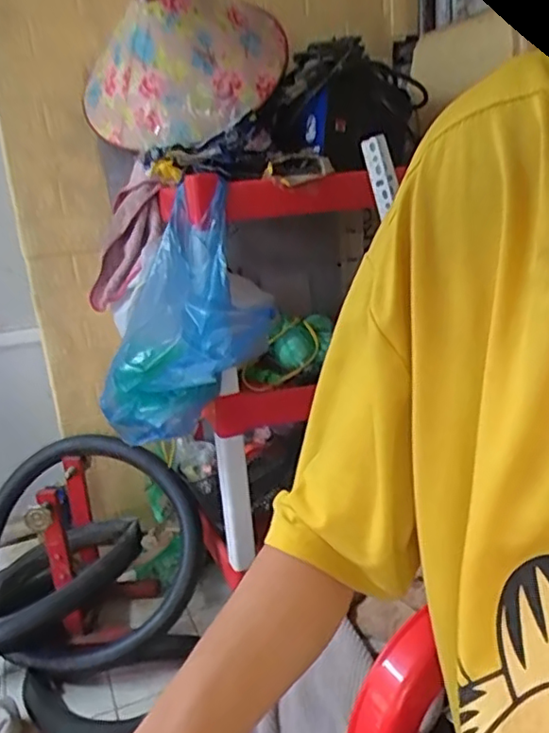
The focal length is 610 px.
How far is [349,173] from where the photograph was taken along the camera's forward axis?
1036 mm

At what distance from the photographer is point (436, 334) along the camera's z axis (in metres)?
0.293

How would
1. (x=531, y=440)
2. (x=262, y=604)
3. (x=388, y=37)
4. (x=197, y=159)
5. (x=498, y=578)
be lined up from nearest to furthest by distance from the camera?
1. (x=531, y=440)
2. (x=498, y=578)
3. (x=262, y=604)
4. (x=197, y=159)
5. (x=388, y=37)

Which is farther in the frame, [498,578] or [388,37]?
[388,37]

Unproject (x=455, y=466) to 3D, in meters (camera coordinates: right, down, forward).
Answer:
(0.090, 0.050, 0.306)

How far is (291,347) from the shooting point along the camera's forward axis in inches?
48.55

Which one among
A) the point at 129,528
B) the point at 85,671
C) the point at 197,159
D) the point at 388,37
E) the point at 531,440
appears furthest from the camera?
the point at 388,37

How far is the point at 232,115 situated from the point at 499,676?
38.21 inches

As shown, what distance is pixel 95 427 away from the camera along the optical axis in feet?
5.349

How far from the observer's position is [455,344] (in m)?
0.289

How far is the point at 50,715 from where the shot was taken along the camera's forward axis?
117.4 centimetres

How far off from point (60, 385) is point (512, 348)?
4.372 ft

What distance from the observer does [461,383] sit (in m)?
0.293

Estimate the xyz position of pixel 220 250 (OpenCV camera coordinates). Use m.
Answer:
(-0.084, -0.180, 0.966)

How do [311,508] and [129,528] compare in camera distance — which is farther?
[129,528]

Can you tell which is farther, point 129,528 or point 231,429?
point 129,528

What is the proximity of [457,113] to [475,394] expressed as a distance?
126 millimetres

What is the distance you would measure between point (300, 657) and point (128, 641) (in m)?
0.964

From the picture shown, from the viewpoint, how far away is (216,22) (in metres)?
1.107

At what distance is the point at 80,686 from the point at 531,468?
127.3cm

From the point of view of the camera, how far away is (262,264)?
161.1 cm

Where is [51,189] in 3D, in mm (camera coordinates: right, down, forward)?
(-487, -386, 1352)

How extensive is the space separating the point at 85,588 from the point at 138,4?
1.086m
